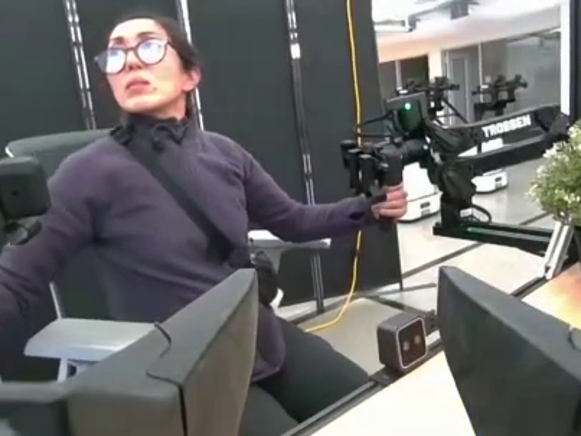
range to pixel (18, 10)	169 centimetres.
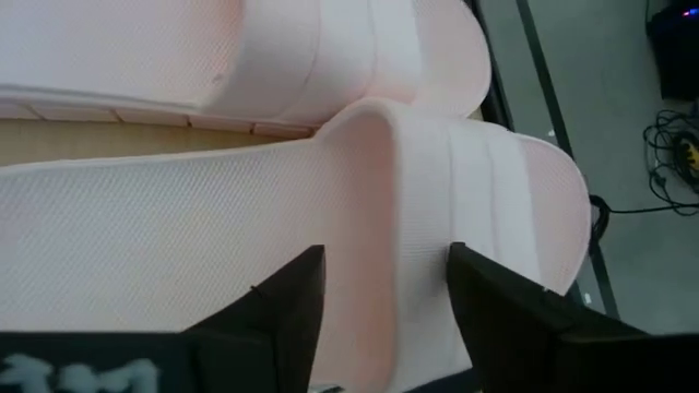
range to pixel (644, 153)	169 centimetres.
